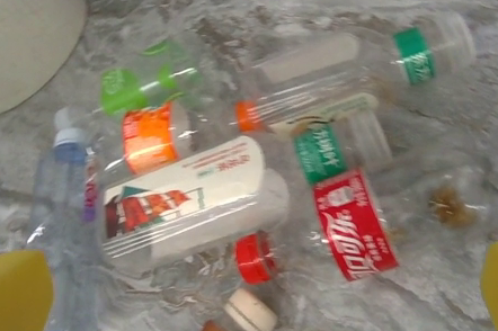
Q: If the camera were centred on the lime green cap at (125, 89) and should pan to centre the red label at (357, 225), which pan direction would be an error, right or left?
A: left
Q: Someone named the side of the orange label at (148, 141) that the red label at (357, 225) is on and got it right. Which side did they name, right or left?
A: right
Q: If the two objects were slid sideways until they lined up along the camera's line of sight, which would block the other from view, the red label at (357, 225) or the orange label at (148, 141)?
A: the red label
Q: Of the right or left border of the picture, which does the lime green cap at (125, 89) sit away from?
A: right
